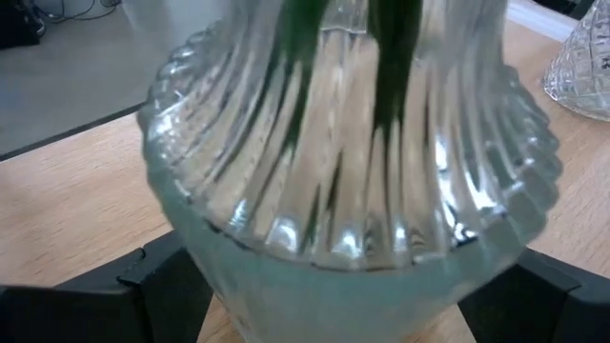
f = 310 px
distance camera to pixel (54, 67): 1944 millimeters
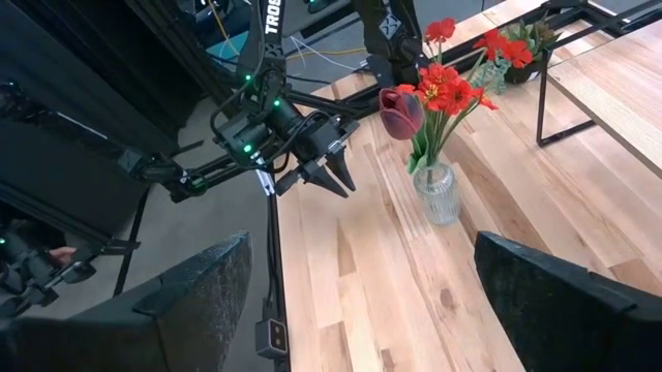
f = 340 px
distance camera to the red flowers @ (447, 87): 353 millimeters
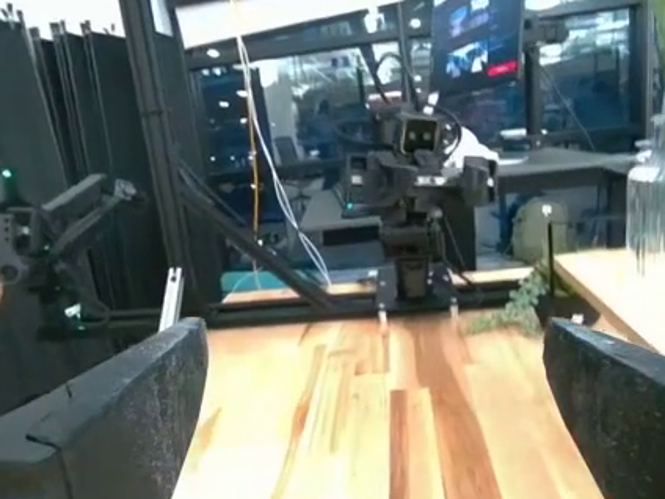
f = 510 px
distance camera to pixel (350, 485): 425 millimeters
